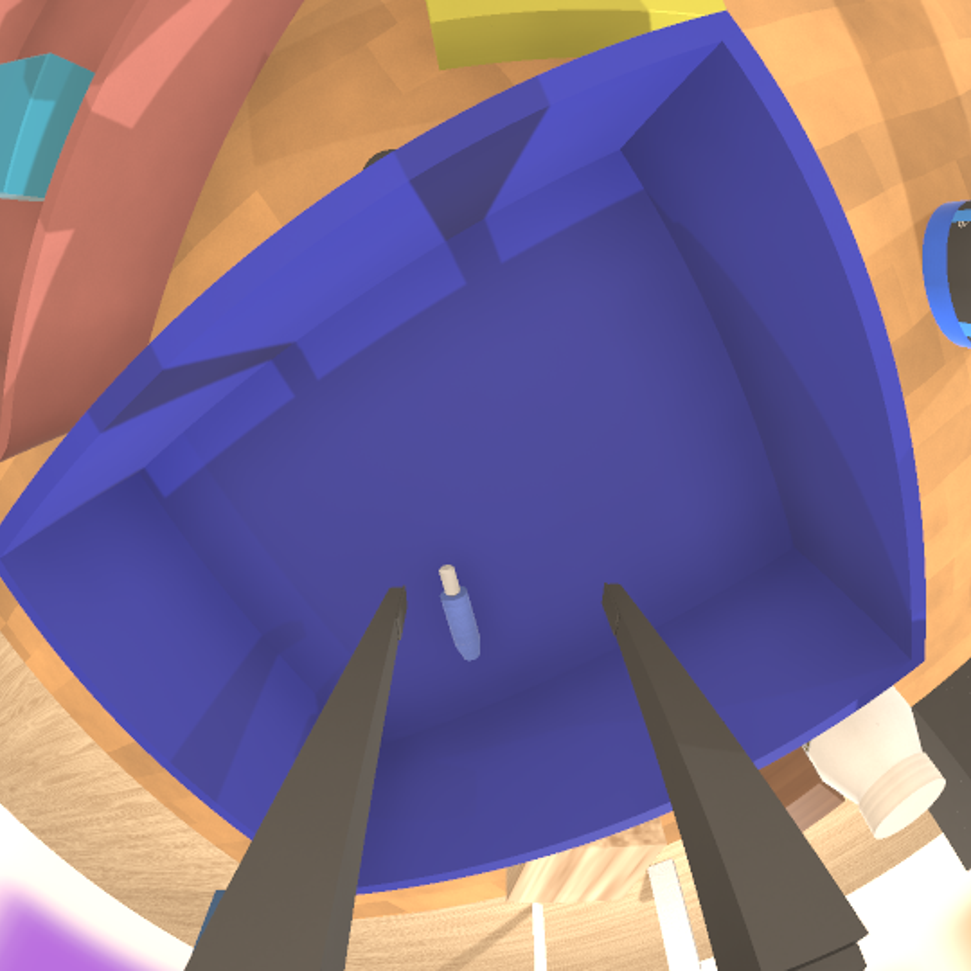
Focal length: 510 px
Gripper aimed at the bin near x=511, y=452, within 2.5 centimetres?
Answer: No.
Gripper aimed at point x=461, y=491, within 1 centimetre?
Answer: No.
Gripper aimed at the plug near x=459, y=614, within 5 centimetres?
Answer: Yes.
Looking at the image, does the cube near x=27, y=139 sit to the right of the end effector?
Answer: No.
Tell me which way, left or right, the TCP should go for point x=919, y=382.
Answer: Right.
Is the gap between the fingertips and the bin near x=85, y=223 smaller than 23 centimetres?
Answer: Yes.
